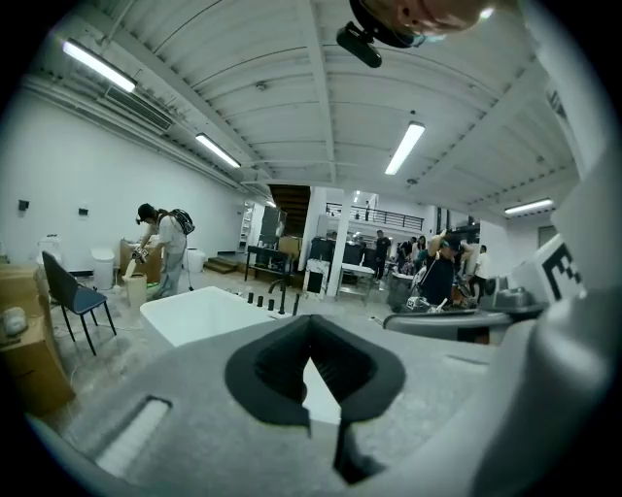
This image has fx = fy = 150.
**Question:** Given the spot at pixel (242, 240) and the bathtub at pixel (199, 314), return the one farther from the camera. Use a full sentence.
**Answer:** Of the spot at pixel (242, 240) and the bathtub at pixel (199, 314), the one farther from the camera is the spot at pixel (242, 240).

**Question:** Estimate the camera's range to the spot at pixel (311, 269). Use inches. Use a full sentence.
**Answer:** Along the camera's viewing axis, the spot at pixel (311, 269) is 113.3 inches out.

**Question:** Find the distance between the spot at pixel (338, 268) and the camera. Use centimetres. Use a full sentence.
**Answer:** The camera sees the spot at pixel (338, 268) at a depth of 323.0 centimetres.

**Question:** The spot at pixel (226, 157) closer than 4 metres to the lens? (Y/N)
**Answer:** Y

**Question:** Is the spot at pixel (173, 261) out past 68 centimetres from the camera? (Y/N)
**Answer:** Y

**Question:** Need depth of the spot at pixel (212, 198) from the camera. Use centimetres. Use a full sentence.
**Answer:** The estimated depth of the spot at pixel (212, 198) from the camera is 354.5 centimetres.

